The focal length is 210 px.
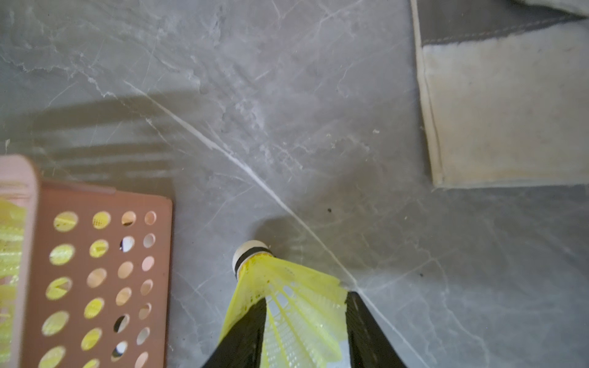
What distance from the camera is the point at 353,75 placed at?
15.3 cm

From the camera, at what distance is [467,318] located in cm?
12.2

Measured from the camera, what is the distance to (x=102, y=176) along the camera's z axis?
0.192m

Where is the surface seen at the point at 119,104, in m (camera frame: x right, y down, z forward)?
(-0.174, -0.072, 0.198)

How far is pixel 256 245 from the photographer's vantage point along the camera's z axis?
0.141 metres

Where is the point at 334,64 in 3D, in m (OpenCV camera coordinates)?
(0.025, -0.086, 0.158)

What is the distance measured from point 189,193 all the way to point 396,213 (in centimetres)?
15.9

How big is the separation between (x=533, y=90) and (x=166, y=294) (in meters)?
0.278

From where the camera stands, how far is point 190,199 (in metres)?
0.170

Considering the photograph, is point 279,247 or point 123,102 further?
point 123,102

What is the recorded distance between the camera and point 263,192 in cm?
15.7

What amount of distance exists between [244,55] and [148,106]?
0.100 metres

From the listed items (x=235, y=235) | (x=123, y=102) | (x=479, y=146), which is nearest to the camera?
(x=479, y=146)

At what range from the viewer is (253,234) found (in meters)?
0.155

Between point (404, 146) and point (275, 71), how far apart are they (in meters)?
0.112

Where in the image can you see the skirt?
(296,286)

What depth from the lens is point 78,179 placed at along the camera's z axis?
0.649 ft

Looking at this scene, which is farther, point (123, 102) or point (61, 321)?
point (123, 102)
